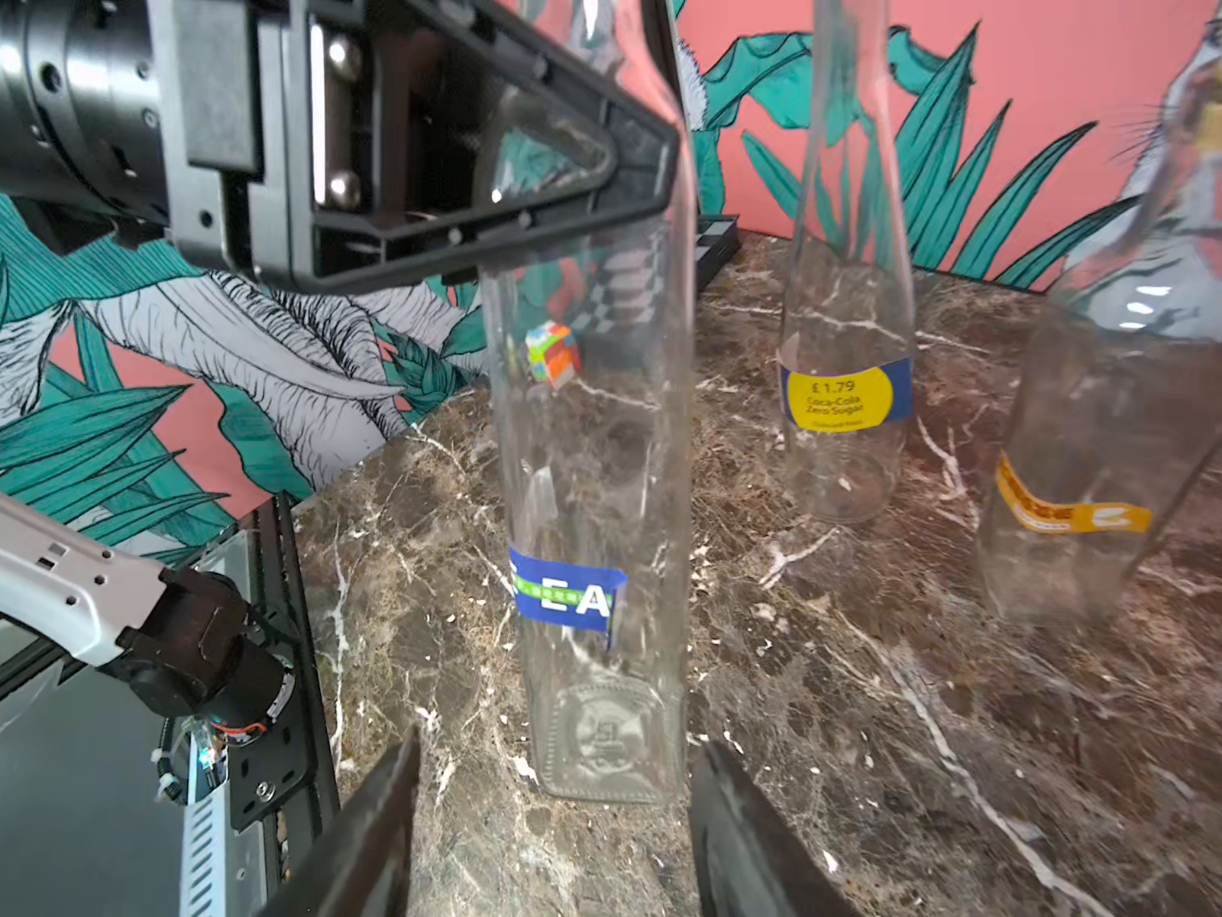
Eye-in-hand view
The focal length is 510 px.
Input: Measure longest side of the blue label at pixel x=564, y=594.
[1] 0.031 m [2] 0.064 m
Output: [1] 0.031 m
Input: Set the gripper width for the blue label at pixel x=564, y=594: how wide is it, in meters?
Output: 0.018 m.
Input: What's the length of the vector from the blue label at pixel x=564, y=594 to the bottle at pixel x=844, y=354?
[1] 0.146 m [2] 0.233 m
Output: [2] 0.233 m
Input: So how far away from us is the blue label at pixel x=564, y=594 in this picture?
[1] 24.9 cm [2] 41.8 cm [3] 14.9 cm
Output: [3] 14.9 cm
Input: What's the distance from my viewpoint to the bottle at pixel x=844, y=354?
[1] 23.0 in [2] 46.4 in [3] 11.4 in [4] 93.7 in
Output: [3] 11.4 in
